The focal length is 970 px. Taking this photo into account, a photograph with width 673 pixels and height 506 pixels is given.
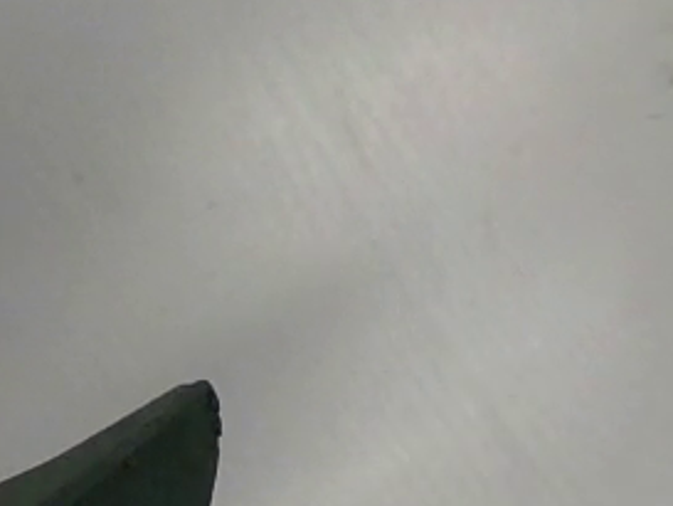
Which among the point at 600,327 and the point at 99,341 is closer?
the point at 99,341

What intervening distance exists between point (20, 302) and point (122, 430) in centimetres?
16.1

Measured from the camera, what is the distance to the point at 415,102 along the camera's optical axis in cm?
28.8

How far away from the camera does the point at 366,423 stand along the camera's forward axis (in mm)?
296

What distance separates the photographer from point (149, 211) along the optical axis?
10.96 inches

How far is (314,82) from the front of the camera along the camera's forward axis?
283mm

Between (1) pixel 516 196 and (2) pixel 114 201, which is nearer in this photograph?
(2) pixel 114 201

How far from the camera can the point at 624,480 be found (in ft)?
1.030

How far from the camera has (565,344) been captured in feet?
1.002

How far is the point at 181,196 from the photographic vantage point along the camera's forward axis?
0.280m

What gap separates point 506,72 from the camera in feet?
0.960

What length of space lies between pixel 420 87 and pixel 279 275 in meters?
0.069

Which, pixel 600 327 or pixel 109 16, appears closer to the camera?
pixel 109 16

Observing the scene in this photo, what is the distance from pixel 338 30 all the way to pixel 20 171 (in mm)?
95

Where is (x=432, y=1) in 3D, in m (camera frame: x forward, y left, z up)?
(0.286, -0.029, 0.074)

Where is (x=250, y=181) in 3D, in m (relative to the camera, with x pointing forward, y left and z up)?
(0.283, 0.024, 0.020)

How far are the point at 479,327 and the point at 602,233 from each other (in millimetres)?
50

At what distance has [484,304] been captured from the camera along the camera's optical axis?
29.9 cm

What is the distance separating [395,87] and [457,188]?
0.035 metres

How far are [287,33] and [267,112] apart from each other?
0.023 m

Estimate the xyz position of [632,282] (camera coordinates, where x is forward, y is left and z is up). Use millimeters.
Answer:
(307, -97, -10)
